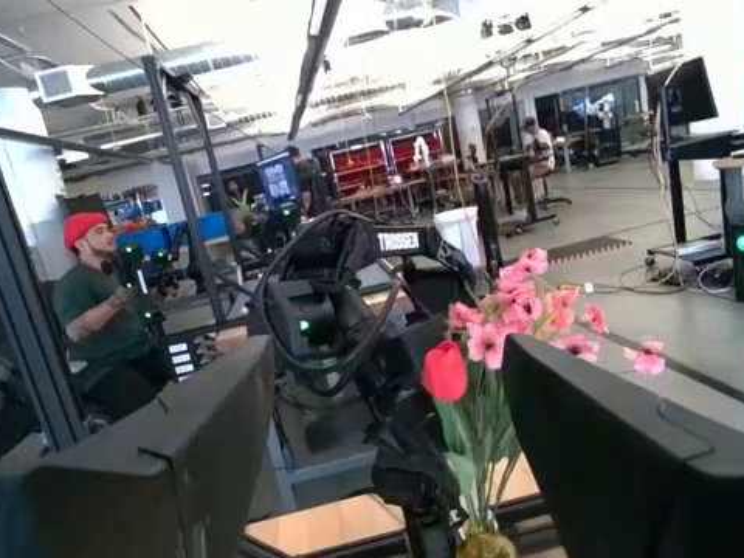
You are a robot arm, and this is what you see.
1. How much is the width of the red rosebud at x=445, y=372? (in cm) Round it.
4 cm
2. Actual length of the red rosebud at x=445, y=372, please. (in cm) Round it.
6 cm
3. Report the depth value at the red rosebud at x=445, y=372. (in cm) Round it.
43 cm
